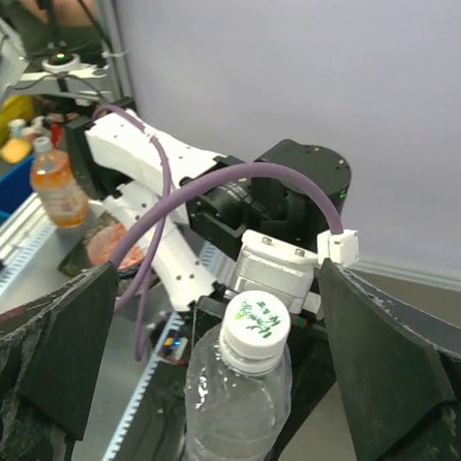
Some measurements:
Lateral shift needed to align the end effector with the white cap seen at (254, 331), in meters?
Right by 0.015m.
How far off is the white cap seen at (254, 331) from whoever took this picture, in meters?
0.176m.
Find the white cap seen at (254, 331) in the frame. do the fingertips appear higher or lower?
Higher.
